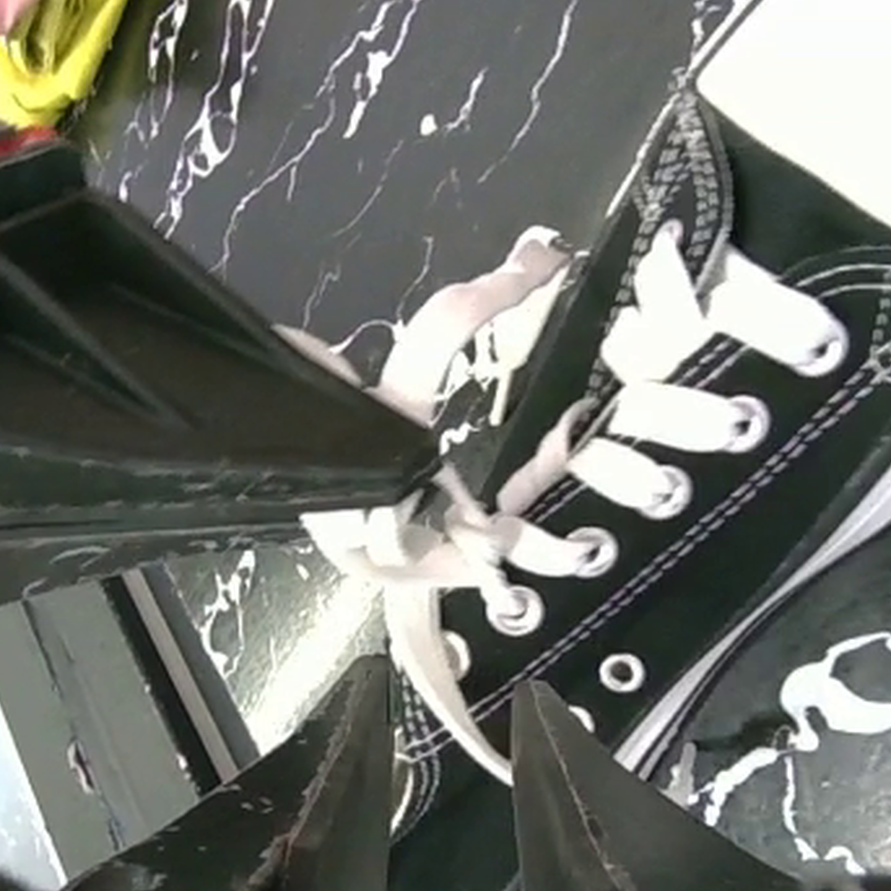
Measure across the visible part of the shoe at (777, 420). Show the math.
Physical size ≈ 8.1 cm
Endpoints: (599, 240), (882, 526)
Size in pixels = √((882 - 599)² + (526 - 240)²) = 402 px
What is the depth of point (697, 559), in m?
0.184
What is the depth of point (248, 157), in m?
0.346
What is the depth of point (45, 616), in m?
0.467
